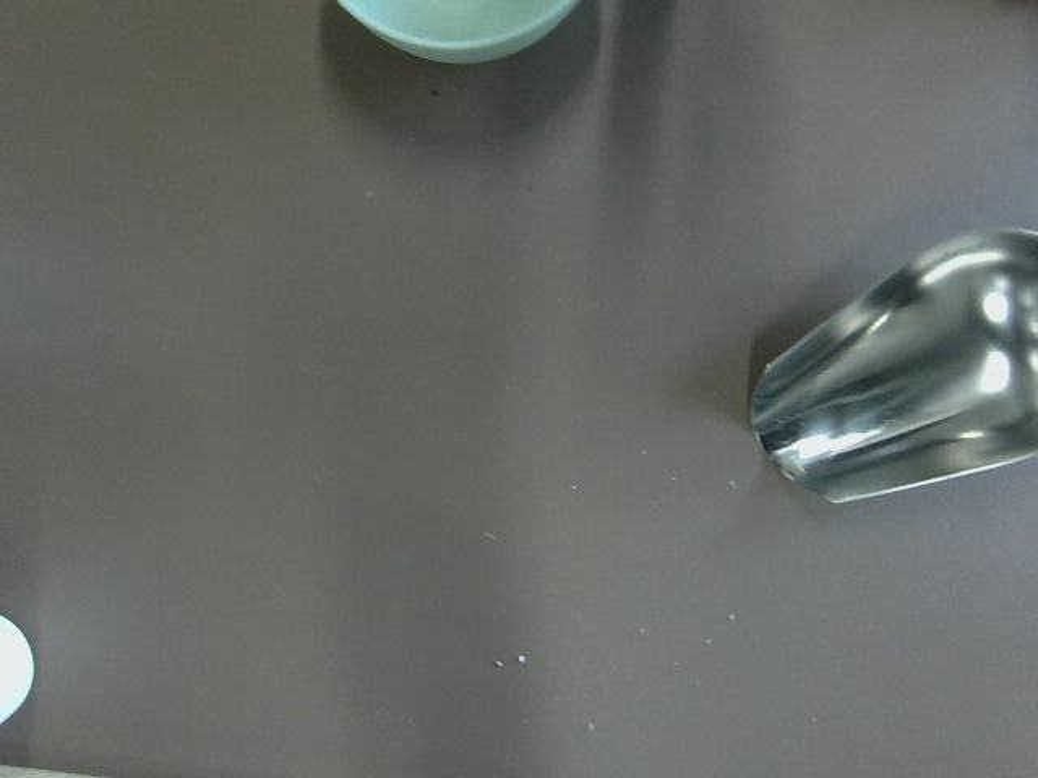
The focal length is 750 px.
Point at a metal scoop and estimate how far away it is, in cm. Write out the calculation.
Location: (910, 389)
Edges: (883, 282), (932, 480)
Span in pixels = √((932 − 883)² + (480 − 282)²) = 204 px
Real span ≈ 9.1 cm
Distance = focal length × real span / span in pixels = 750 × 9.1 / 204 = 33.5 cm
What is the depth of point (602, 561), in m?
0.36
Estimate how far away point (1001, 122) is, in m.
0.35
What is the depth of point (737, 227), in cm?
35.6
